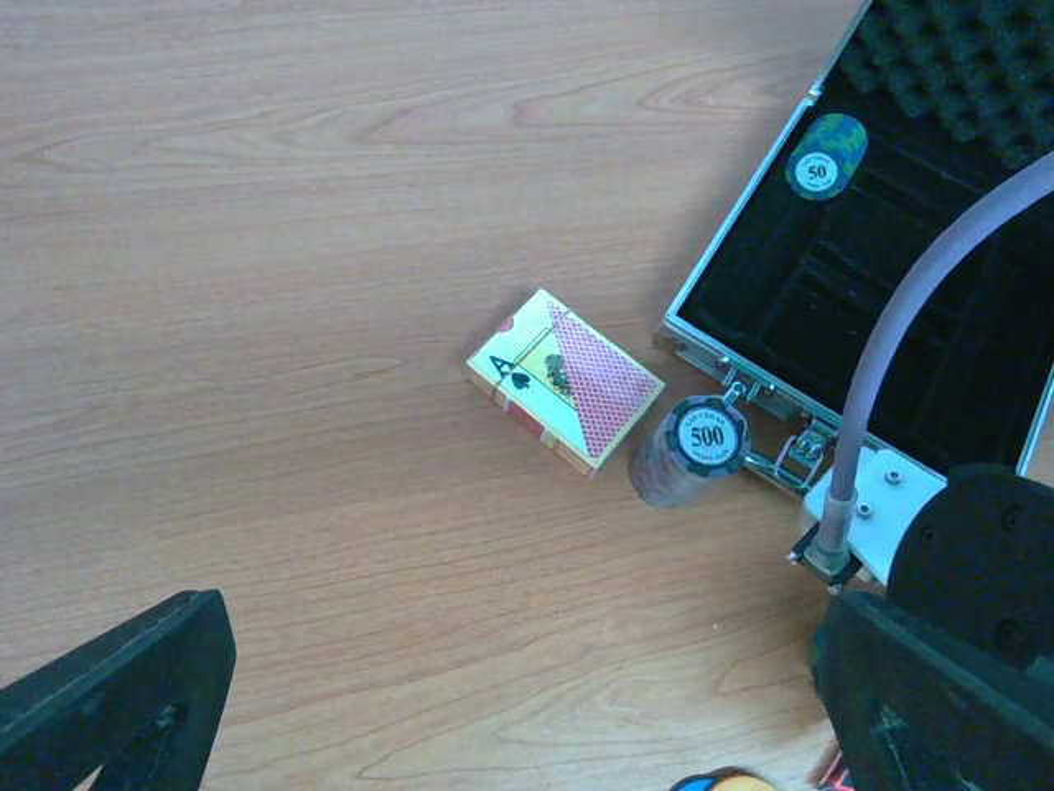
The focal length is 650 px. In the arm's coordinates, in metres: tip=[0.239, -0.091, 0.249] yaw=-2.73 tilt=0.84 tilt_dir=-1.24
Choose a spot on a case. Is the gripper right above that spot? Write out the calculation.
Case: at (946, 83)
Spot straight below the gripper: (482, 659)
Gap right in the image ≈ 0.258 m
Gap up in the image ≈ 0.306 m
Image right, in the arm's axes = (cos(yaw), sin(yaw)) = (cos(-2.73), sin(-2.73)) = (-0.916, -0.400)
Image up, in the arm's axes = (-sin(yaw), cos(yaw)) = (0.400, -0.916)
Move = gap right × image right + gap up × image up = 0.258 × (-0.916, -0.400) + 0.306 × (0.400, -0.916) = (-0.114, -0.383) m
New position = tip + move = (0.239, -0.091) + (-0.114, -0.383) = (0.125, -0.474) m
Distance to move = √((-0.114)² + (-0.383)²) = 0.400 m
Lined up (within 0.02 m)? 0.400 ≥ 0.02, so no
